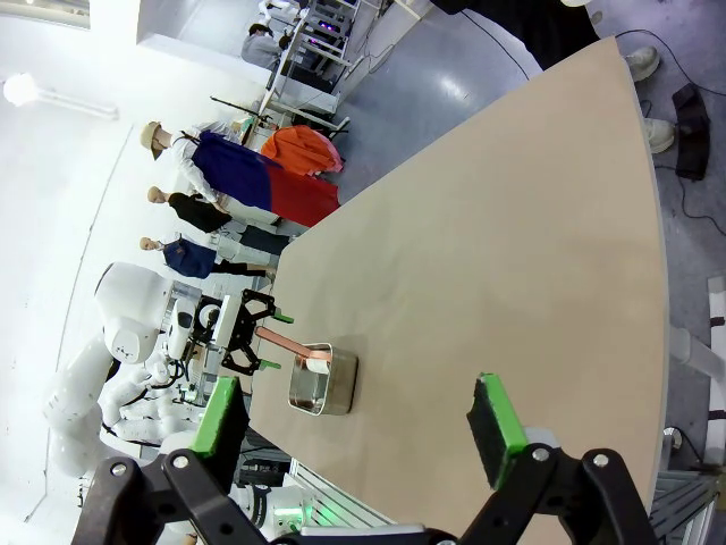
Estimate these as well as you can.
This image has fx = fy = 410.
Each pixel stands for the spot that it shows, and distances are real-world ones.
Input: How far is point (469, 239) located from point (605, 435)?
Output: 1.0 feet
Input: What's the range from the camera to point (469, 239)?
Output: 1.7 feet
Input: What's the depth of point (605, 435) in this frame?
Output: 1.0 feet
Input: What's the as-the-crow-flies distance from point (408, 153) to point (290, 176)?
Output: 2.6 feet
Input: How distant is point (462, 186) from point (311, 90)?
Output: 13.3 feet
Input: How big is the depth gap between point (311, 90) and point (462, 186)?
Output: 11.5 feet
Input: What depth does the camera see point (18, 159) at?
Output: 10.9 feet
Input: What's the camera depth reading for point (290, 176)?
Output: 8.3 feet
